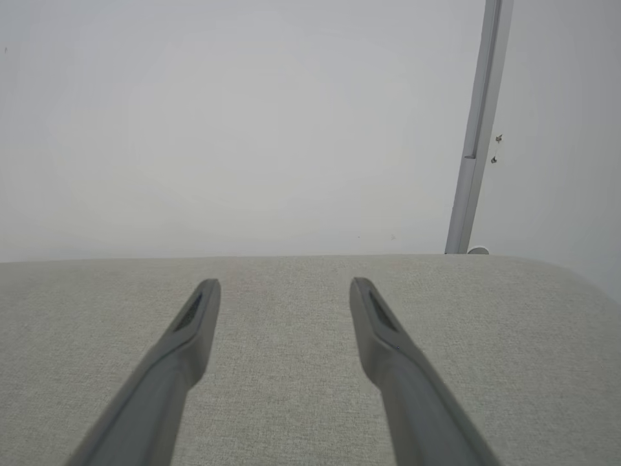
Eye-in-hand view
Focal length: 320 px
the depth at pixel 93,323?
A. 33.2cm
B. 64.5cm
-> A.
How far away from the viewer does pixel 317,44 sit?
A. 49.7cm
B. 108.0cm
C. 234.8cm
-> A.
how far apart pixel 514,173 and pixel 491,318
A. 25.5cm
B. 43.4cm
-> B.
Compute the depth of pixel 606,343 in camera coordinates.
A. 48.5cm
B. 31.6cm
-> B.
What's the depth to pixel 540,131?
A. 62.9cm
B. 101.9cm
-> A.
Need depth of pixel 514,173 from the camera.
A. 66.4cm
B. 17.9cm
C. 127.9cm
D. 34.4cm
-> A.
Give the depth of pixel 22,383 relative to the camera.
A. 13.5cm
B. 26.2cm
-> B.
